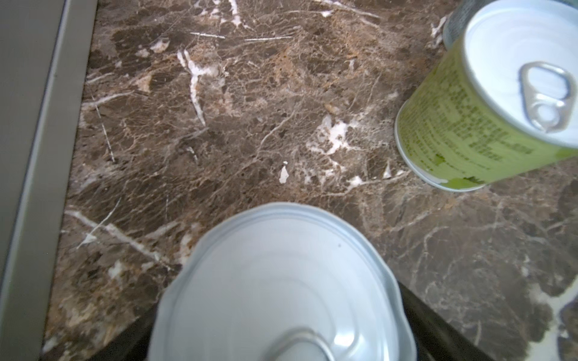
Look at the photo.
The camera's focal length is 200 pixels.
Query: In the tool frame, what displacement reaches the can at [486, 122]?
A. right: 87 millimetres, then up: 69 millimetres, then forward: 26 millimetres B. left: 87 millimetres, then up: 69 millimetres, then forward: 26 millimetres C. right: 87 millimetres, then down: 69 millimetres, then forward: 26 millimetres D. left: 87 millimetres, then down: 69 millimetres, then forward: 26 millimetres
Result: A.
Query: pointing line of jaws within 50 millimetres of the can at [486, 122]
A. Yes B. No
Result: B.
